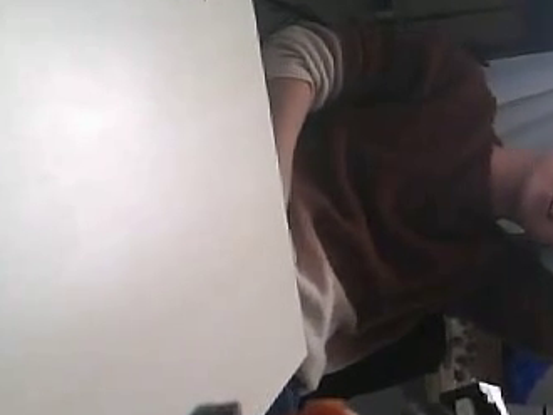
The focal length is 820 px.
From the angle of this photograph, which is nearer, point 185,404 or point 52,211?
point 52,211

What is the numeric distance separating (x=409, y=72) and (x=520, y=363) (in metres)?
1.02

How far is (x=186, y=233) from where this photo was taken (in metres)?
0.71

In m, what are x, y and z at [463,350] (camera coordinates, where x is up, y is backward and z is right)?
(-0.355, -2.009, 0.463)

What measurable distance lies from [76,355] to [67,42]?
0.692 feet

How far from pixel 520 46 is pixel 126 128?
2138 millimetres

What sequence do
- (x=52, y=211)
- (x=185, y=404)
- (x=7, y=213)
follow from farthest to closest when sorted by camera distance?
(x=185, y=404), (x=52, y=211), (x=7, y=213)

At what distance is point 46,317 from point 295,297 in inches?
17.70

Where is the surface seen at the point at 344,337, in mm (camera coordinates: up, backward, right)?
(-229, -1440, 120)

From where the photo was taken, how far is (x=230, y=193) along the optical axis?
0.80 meters

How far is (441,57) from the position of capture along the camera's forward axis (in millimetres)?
1403

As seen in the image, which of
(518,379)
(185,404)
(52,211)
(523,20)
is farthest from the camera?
(523,20)

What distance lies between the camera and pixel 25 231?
51.8 cm

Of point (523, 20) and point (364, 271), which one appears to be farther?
point (523, 20)

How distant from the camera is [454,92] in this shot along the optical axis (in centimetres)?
140.3

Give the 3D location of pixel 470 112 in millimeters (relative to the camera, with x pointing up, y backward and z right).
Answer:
(161, -1403, 331)

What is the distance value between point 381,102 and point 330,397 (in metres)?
0.56

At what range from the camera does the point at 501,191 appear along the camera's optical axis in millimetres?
1393

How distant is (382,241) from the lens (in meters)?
1.39

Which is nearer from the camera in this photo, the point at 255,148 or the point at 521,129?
the point at 255,148

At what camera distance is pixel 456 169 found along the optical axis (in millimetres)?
1385

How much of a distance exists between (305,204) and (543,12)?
7.078ft

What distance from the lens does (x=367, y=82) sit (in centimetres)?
139.6
